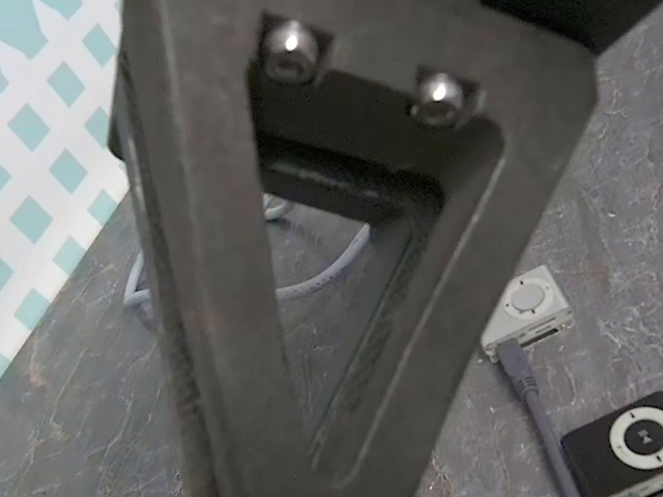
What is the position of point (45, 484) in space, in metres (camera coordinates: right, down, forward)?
(-0.173, 0.134, 0.398)

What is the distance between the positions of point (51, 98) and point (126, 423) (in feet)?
1.17

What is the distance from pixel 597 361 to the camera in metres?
0.28

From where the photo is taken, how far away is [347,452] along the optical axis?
8.4cm

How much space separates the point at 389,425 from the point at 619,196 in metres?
0.28

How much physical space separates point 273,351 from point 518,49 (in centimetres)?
5.1

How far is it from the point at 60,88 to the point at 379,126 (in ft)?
2.06

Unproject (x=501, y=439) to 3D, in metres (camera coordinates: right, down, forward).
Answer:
(0.069, 0.073, 0.272)

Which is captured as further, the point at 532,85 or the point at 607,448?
the point at 607,448

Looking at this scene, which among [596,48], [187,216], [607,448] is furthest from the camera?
[607,448]

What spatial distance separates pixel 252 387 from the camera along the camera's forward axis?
78mm

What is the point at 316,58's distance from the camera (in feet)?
0.28

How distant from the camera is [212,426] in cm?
7.8

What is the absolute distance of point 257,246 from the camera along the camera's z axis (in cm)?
8.0

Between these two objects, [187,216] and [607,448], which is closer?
[187,216]

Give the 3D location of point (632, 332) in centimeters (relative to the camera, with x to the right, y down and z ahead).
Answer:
(12.3, 3.3, 27.6)

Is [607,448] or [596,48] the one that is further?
[607,448]

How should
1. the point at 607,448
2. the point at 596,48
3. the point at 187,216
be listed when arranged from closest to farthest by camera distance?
1. the point at 187,216
2. the point at 596,48
3. the point at 607,448

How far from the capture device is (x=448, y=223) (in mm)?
93

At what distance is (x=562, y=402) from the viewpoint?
27.0 centimetres

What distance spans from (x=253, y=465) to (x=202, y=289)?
20 mm

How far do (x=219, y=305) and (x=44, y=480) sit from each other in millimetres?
384

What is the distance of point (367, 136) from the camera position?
0.312ft
